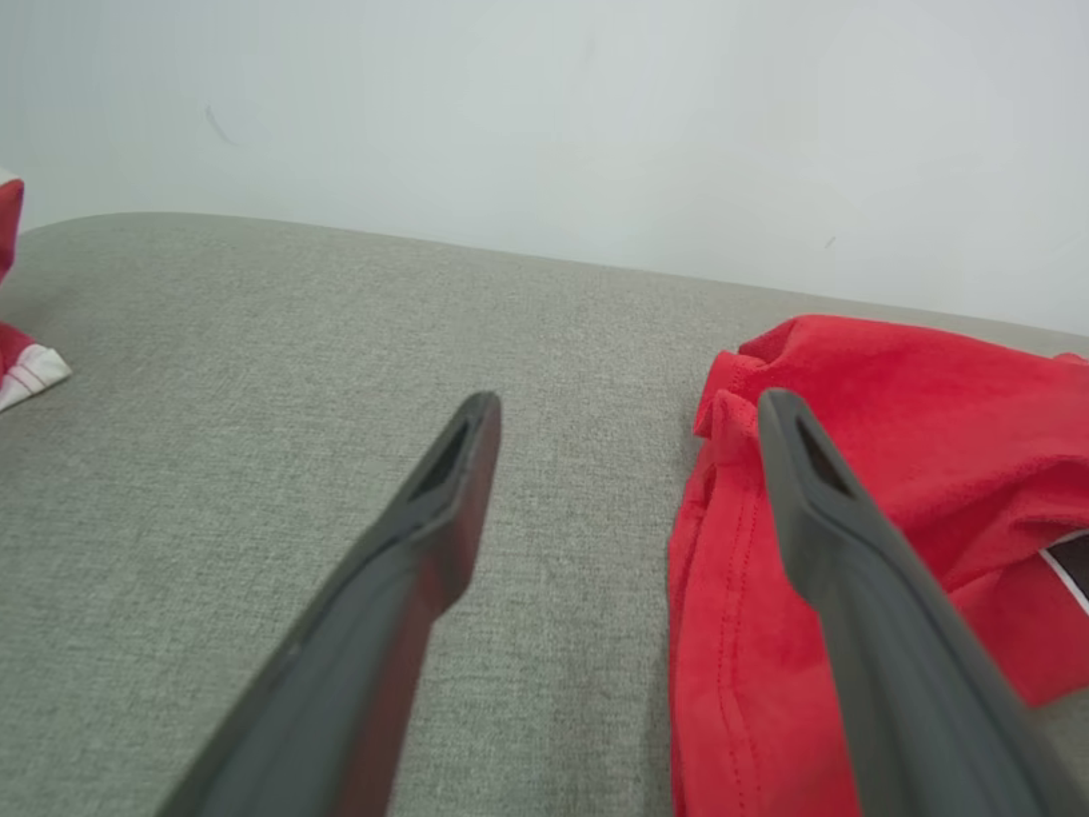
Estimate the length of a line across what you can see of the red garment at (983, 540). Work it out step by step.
Physical size ~ 13.9 cm
Endpoints: (878, 323), (1059, 695)
Size in the image = sqrt((1059 - 878)**2 + (695 - 323)**2) = 414 px
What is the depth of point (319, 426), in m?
0.247
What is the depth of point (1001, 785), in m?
0.051
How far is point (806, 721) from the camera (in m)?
0.167
